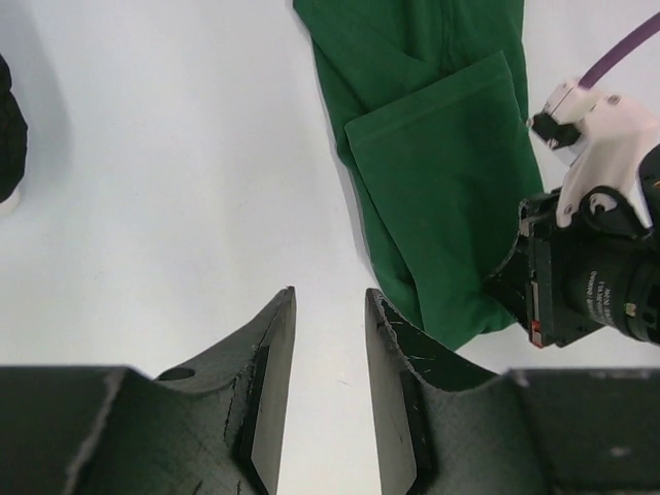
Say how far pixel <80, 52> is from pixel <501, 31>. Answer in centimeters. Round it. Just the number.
37
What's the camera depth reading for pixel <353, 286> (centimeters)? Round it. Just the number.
37
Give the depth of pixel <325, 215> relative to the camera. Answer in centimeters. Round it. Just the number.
37
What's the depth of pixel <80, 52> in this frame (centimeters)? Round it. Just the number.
35
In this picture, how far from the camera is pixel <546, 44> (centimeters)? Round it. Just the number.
38
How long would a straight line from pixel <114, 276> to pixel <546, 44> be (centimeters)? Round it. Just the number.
45
